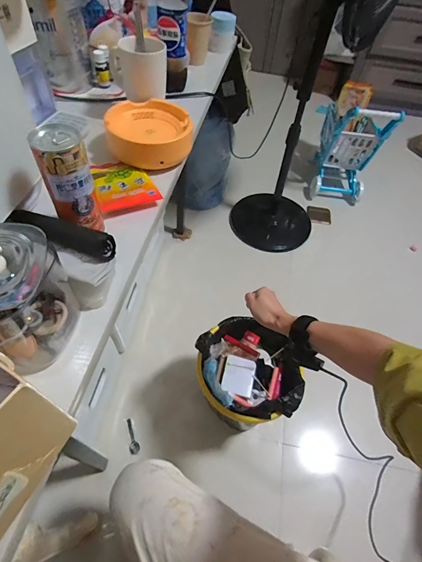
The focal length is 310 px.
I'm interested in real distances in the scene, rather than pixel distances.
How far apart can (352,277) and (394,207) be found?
386mm

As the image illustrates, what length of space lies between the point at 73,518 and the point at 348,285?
138.1 centimetres

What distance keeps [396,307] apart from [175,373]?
1075 millimetres

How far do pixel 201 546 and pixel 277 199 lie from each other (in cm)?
127.4

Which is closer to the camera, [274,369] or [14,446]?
[14,446]

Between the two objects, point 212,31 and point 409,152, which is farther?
point 409,152

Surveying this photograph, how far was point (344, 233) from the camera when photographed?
5.066 ft

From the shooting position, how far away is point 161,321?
1.143 meters

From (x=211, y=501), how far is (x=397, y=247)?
4.502 ft

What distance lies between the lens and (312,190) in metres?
1.551

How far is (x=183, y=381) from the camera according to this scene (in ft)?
3.322

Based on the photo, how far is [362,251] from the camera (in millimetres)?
1512

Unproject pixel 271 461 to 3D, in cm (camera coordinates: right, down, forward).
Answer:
(17.9, 53.1, 91.4)

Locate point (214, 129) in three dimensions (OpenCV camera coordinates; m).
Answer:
(0.013, -0.594, 1.217)

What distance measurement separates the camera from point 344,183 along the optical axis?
5.128 ft

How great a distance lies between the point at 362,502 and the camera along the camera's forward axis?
848 mm

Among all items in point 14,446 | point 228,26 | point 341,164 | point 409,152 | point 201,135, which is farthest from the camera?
point 409,152

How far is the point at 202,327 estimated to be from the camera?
1.128 meters

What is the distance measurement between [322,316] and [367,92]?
1.012 m

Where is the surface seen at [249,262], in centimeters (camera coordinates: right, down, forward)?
(18.1, -8.8, 145.0)

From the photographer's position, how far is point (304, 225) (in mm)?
1503

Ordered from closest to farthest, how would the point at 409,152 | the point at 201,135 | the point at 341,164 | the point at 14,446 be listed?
the point at 14,446
the point at 201,135
the point at 341,164
the point at 409,152
